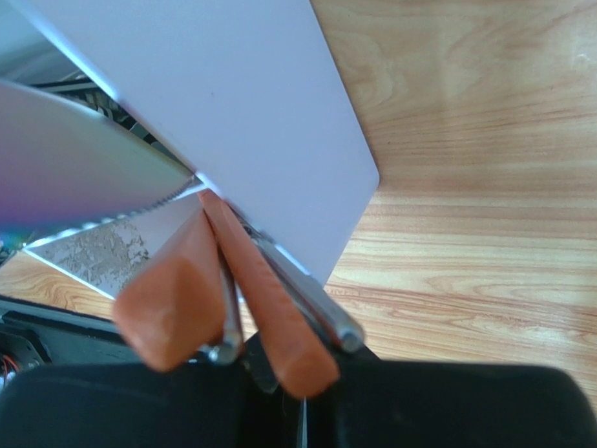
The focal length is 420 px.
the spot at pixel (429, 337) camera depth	214mm
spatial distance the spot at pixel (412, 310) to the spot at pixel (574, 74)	124mm
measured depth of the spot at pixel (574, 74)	126mm
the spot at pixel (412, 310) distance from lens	208mm
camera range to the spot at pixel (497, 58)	131mm
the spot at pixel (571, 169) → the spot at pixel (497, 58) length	47mm
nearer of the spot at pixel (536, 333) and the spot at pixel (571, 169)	The spot at pixel (571, 169)
